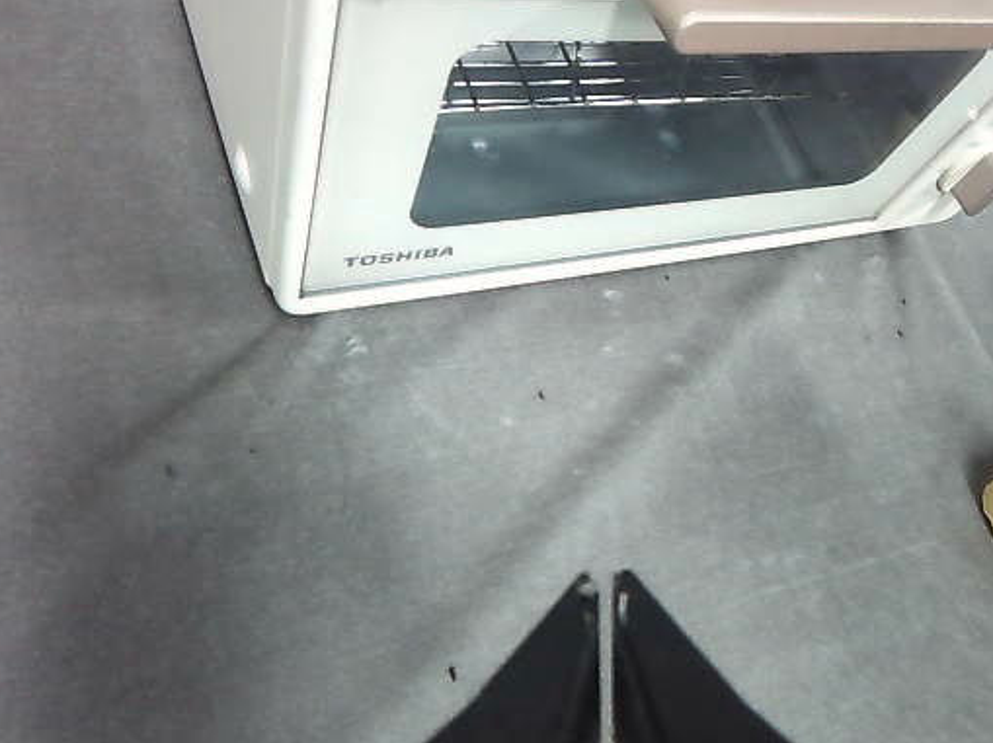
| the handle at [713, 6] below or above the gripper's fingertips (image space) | Above. |
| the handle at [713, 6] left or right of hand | Right. |
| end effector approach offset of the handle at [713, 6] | 0.129 metres. |
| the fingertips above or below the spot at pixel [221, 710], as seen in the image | Above. |
